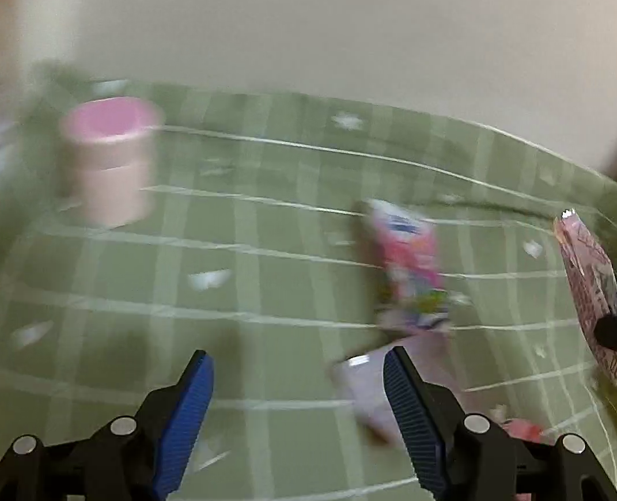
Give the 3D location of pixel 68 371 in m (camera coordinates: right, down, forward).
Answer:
(-0.119, 0.058, 0.139)

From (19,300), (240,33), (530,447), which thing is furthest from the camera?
(240,33)

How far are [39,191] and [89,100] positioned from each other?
8.4 centimetres

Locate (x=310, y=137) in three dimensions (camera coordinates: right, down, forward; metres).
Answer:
(0.002, -0.086, 0.261)

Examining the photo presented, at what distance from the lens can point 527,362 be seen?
25.4 centimetres

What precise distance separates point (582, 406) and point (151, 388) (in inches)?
14.48

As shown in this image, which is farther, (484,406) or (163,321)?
(484,406)

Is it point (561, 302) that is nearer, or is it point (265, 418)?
point (265, 418)

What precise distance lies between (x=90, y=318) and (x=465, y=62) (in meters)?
0.314

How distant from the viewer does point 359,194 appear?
28.5 centimetres

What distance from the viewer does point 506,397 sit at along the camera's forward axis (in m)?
0.223

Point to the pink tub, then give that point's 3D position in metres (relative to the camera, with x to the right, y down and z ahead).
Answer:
(110, 163), at (-0.104, -0.047, 0.163)

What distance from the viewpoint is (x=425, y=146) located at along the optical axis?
269mm

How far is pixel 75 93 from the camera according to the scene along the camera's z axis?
18.5cm

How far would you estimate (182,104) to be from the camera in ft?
0.764

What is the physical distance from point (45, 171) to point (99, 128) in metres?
0.043

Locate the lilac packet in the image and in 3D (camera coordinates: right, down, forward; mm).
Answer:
(367, 394), at (34, 82, 191)

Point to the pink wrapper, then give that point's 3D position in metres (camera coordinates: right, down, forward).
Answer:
(589, 273), at (0.159, 0.010, 0.154)

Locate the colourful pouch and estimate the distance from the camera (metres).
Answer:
[410, 273], 0.257 metres

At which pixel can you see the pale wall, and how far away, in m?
(358, 8), 0.202 m

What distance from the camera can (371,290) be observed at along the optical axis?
0.244m

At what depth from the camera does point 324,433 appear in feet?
0.549
